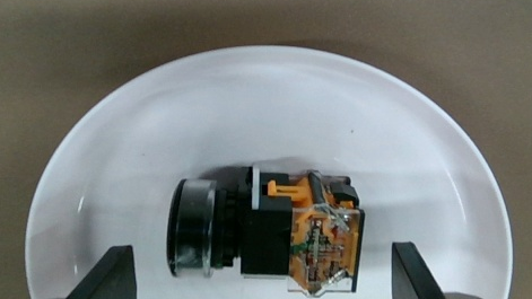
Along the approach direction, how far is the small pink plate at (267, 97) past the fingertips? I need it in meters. 0.005
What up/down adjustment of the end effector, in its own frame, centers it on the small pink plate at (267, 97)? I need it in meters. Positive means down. -0.058
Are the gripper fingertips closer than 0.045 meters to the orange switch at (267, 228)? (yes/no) yes
